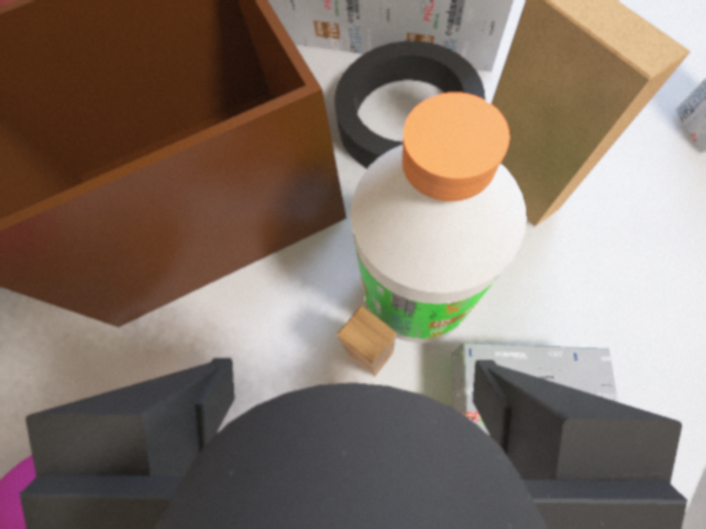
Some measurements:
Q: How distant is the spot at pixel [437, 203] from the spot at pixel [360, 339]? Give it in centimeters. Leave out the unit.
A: 8.1
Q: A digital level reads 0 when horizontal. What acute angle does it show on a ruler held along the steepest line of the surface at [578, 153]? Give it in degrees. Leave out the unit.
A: 90
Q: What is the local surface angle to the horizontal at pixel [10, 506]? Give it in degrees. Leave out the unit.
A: 9
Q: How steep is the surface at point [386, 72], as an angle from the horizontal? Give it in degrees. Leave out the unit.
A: 90
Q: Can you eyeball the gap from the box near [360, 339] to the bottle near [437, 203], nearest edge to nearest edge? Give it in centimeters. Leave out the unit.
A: 0.7
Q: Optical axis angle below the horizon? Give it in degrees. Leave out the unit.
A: 69
